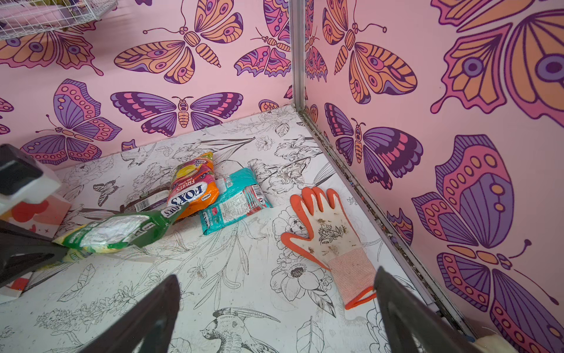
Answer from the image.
Suppose the frame gets spun around a half turn. Would the orange glove then be to the right or left of the teal packet seen at (232,201)? Answer: left
If you tore the picture into two strips with a vertical tear separating the orange glove from the teal packet seen at (232,201), which strip would the orange glove be on, the right or left strip? Answer: right
